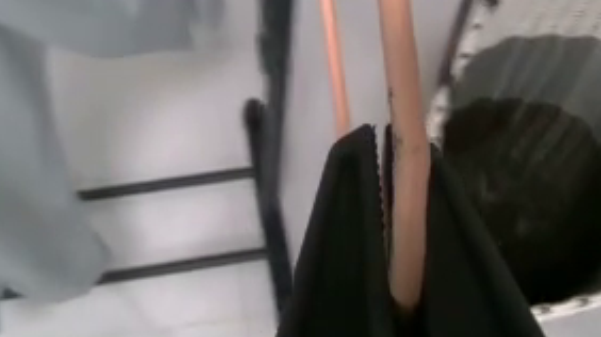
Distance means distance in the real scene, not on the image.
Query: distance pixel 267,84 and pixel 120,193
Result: Approximately 50.0 cm
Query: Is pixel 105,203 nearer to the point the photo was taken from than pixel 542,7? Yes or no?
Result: No
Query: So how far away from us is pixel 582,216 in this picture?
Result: Approximately 107.8 cm
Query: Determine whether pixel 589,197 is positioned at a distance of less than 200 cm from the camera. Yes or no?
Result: Yes
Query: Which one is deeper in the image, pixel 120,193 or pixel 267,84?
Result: Pixel 120,193
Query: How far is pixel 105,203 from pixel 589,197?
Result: Approximately 77.9 cm
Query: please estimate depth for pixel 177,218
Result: Approximately 114.5 cm
